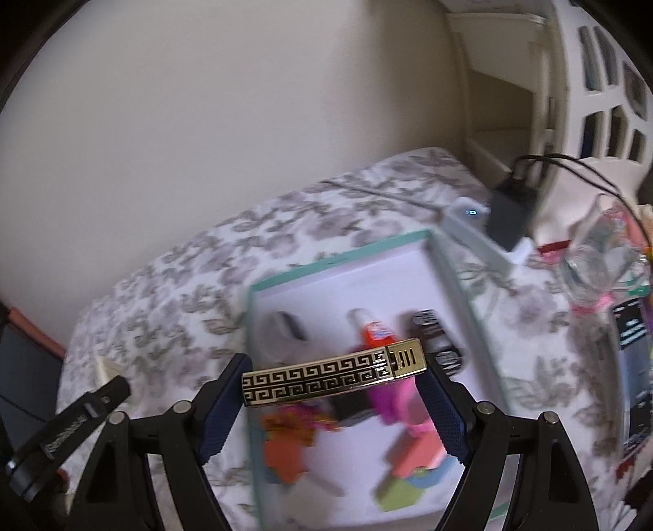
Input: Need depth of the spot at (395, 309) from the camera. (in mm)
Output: Depth: 252 mm.
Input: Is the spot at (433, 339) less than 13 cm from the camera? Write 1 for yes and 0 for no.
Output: 0
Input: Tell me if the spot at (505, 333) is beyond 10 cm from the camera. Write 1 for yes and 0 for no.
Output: 1
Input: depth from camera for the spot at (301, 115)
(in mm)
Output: 354 mm, roughly.
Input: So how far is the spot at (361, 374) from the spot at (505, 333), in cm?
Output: I get 18.8 cm.
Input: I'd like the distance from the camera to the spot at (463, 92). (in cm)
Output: The camera is 31.4 cm from the spot at (463, 92).
